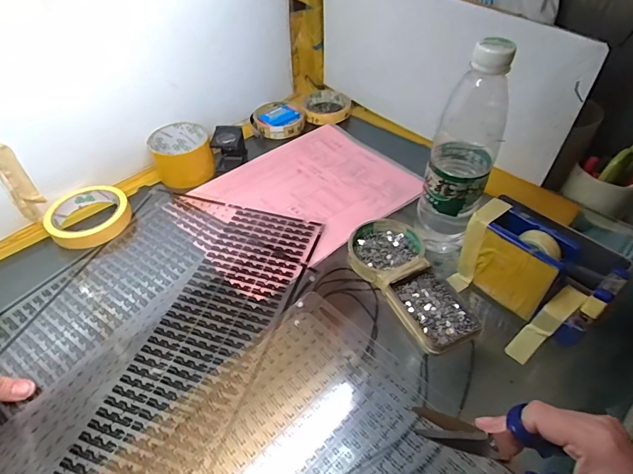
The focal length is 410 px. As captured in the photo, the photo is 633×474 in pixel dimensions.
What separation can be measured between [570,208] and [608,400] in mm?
312

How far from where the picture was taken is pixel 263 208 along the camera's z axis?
52.0 cm

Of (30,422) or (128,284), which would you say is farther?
(128,284)

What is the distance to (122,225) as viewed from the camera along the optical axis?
49.3cm

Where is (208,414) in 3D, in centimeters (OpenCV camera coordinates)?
(-9.0, 14.8, 34.1)

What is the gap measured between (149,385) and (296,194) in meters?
0.29

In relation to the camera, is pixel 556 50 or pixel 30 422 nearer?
pixel 30 422

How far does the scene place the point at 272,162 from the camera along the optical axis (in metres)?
0.58

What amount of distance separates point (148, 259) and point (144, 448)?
8.08 inches

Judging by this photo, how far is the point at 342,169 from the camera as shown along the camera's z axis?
570 millimetres

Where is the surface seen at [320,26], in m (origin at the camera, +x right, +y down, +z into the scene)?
(0.007, -0.333, 0.644)

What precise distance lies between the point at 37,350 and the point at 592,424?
0.46 m

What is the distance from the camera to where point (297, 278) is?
0.44 m

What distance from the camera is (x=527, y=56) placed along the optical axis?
44.6 cm

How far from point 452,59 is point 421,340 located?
1.113 ft

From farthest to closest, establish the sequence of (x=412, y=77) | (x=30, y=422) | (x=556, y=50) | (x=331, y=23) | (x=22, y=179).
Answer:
(x=331, y=23) > (x=412, y=77) > (x=22, y=179) > (x=556, y=50) > (x=30, y=422)

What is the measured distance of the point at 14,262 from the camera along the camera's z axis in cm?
48.3

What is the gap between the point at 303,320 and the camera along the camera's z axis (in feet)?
1.32

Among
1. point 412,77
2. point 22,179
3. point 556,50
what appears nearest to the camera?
point 556,50

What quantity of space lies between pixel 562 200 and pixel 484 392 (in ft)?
0.90

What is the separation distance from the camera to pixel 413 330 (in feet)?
1.27

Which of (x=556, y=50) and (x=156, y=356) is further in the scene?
(x=556, y=50)

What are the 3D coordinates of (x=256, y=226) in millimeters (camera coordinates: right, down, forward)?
(-72, -12, 491)
